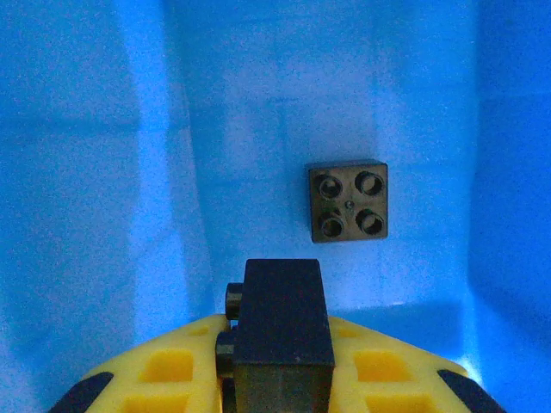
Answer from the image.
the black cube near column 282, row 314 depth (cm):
7.4
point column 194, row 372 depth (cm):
6.3
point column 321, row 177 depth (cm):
13.6
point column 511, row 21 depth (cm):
12.9
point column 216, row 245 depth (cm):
16.4
